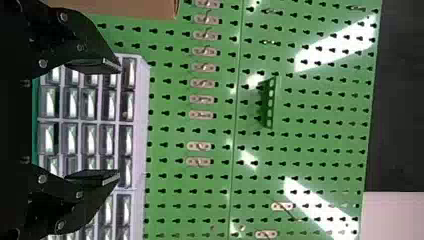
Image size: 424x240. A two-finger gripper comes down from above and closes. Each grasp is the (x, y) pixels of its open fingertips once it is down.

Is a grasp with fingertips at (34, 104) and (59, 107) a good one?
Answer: Yes

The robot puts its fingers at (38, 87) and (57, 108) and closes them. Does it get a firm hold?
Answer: No

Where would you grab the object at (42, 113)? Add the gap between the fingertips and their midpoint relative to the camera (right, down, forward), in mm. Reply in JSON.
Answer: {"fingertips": [[34, 101], [60, 102]], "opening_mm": 58, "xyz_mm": [-414, -50, 534]}

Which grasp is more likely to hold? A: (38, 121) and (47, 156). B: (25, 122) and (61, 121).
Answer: A

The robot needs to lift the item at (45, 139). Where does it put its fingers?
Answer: [[32, 139], [59, 138]]

